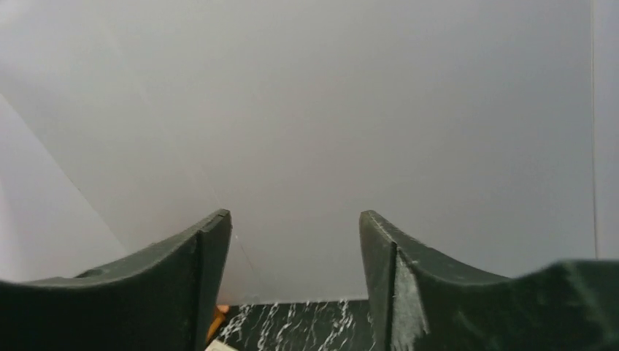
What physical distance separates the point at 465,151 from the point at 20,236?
3.386 ft

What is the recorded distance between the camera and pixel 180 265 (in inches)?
3.51

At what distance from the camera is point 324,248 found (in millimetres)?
796

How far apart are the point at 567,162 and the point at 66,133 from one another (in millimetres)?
1149

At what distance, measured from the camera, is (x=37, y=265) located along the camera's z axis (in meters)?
0.783

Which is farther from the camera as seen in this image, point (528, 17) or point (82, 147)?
point (82, 147)

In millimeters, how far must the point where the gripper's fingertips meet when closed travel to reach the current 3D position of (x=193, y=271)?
59

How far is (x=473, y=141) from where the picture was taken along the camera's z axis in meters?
0.581

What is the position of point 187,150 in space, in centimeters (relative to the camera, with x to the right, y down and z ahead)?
(-29.4, -6.8, 76.1)

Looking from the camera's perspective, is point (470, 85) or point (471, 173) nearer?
point (470, 85)

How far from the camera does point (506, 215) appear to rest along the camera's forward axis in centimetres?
63.3

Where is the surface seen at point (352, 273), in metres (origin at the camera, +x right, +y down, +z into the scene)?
(0.108, 0.241, 0.809)

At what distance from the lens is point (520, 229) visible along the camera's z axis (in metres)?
0.639

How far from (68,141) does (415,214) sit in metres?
0.915

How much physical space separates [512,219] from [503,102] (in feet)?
0.809

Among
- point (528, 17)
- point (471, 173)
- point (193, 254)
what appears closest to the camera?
point (193, 254)

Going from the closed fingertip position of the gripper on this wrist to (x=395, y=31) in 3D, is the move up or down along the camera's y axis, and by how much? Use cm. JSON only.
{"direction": "up", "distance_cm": 26.2}

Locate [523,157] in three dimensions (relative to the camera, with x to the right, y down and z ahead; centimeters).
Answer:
(38.9, -3.8, 57.1)

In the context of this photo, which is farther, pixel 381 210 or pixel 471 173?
pixel 381 210

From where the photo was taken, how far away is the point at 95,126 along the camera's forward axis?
2.624 ft

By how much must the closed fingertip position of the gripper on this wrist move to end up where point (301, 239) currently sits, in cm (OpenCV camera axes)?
(-1.3, 13.6, 65.2)

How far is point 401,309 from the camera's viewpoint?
0.084 meters

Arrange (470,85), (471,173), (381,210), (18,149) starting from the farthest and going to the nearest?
(18,149), (381,210), (471,173), (470,85)

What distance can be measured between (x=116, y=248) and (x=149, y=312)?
42.52 inches

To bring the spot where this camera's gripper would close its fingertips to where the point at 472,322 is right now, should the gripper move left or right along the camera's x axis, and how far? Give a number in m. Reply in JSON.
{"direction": "right", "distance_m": 0.036}

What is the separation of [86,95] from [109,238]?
439 mm

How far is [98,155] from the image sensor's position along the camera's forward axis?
2.771 feet
